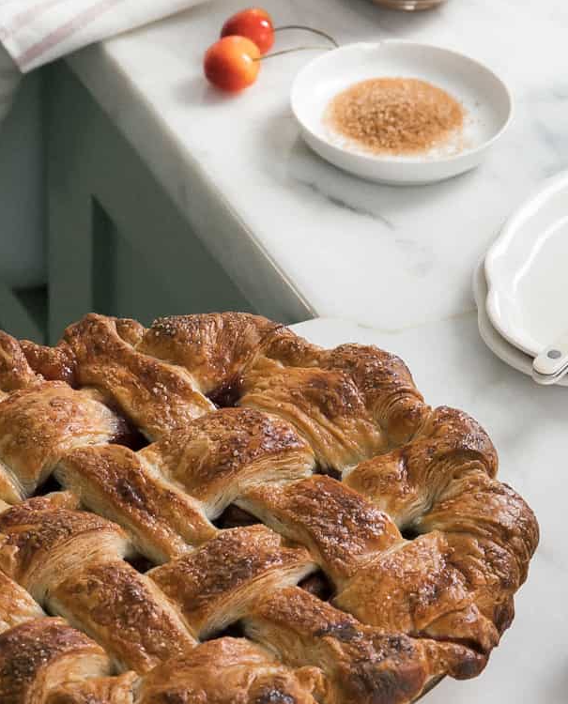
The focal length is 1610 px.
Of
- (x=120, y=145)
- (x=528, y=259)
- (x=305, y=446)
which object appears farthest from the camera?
(x=120, y=145)

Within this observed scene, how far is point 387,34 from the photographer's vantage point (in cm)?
134

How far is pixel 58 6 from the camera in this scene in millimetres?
1295

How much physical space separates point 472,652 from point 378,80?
61cm

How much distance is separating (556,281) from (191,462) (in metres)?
0.37

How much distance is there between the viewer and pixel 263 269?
111 centimetres

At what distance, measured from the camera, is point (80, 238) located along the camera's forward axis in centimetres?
146

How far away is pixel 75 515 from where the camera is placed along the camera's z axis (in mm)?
787

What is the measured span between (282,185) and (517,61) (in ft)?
0.87

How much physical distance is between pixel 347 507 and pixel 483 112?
20.5 inches

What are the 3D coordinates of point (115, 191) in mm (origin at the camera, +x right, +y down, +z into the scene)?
(-140, -134, 1346)

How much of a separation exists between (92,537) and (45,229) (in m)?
0.80

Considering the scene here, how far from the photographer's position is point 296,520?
31.4 inches

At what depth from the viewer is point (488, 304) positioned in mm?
1056

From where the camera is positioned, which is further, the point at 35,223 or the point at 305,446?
the point at 35,223

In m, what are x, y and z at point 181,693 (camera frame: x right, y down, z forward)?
(-0.04, 0.15, 0.69)

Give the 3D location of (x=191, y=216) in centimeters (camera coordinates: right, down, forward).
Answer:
(-7, -10, 119)

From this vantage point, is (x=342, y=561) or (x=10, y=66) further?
(x=10, y=66)

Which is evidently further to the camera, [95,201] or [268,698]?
[95,201]

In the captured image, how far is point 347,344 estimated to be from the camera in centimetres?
93

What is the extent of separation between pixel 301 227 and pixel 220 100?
171 mm

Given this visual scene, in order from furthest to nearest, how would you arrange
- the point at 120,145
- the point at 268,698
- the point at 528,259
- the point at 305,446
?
the point at 120,145 > the point at 528,259 > the point at 305,446 > the point at 268,698

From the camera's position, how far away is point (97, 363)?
2.95 ft
